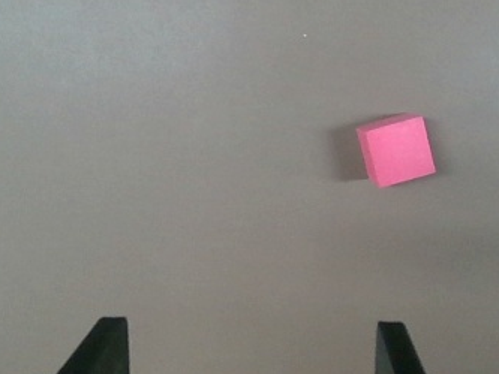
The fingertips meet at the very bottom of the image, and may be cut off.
The approach depth from the fingertips to the pink cube is about 41.9cm.
In the end effector frame, the vertical misalignment between the approach axis and the pink cube is 2.8cm up.
Laterally, the pink cube lies away from the gripper tips by 11.6cm to the right.
